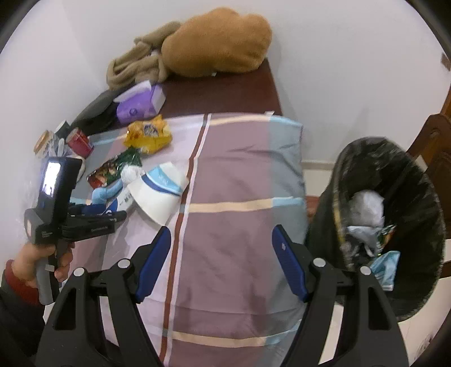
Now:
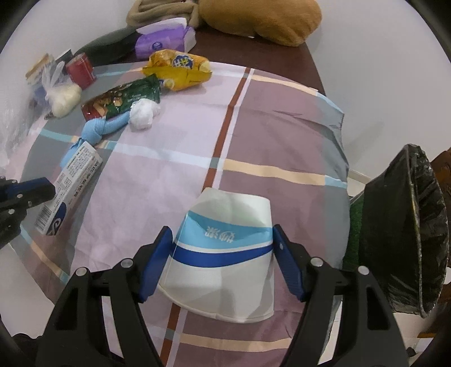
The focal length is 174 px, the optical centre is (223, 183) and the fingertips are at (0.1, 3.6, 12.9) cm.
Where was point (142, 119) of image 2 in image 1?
[132, 181]
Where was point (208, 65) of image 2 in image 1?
[169, 127]
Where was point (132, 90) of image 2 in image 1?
[120, 160]
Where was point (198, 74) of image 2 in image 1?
[163, 138]
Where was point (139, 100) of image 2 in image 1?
[127, 167]
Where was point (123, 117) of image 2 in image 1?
[119, 183]
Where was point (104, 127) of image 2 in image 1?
[106, 193]
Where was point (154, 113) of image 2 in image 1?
[140, 174]
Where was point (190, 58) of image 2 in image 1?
[154, 125]
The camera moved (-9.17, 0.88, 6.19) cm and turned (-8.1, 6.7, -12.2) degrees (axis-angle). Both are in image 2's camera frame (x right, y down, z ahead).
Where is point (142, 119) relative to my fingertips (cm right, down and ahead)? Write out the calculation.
Match in image 1: (132, 181)
Lens distortion: too large to triangulate
Depth by eye ~ 20.9 cm
Right of the camera ~ -11.2 cm
Down from the camera ~ -8.8 cm
From the fingertips = (right, down, depth) - fingertips = (-11.2, -8.8, 20.9) - (0.1, 3.6, 12.9) = (-11.3, -12.4, 8.0) cm
Would closing now pinch that exact spot? no
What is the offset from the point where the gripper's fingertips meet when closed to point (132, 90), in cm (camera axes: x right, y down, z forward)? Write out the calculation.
Match in image 1: (120, 160)
Lens distortion: large, but it has little effect on this depth
With the camera's turn undone = (120, 160) rotated by (8.1, -6.7, 12.2) degrees = (97, 105)
Shift in x = 97 - 132 = -35 px
Pixels from centre = 97 - 223 = -126 px
Depth = (focal length * move right - pixels from centre * move ahead) / shift = (174 * (-9.17) - (-126) * 6.19) / (-35) = (-1595.58 - (-779.94)) / (-35) = -815.64 / (-35) = 23.3 cm
Right of the camera ~ -15.3 cm
Down from the camera ~ -15.6 cm
From the fingertips = (right, down, depth) - fingertips = (-15.3, -15.6, 23.3) - (0.1, 3.6, 12.9) = (-15.4, -19.2, 10.4) cm
Would closing now pinch that exact spot? no
